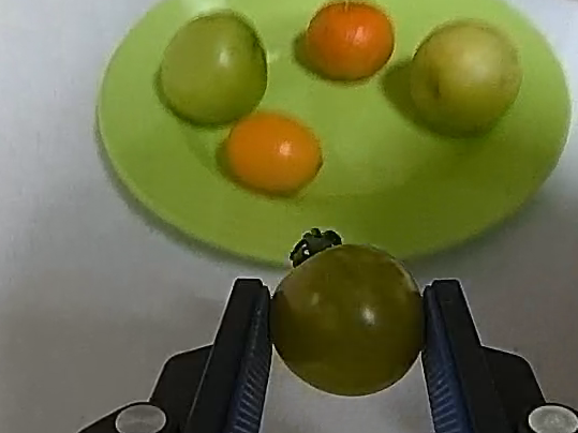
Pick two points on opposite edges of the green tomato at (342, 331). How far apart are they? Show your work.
Actual size ≈ 2.8 cm
Opposite edges: (318, 389), (379, 249)
Apparent size = √((379 - 318)² + (389 - 249)²) = 153 px
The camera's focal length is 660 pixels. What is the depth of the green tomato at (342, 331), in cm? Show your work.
Distance = focal length × actual size / apparent size = 660 × 2.8 / 153 = 12.1 cm
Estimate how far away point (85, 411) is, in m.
0.204
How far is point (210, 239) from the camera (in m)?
0.238
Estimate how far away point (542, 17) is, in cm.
38.4
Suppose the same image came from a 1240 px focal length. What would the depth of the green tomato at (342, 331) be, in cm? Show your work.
Distance = focal length × actual size / apparent size = 1240 × 2.8 / 153 = 22.7 cm
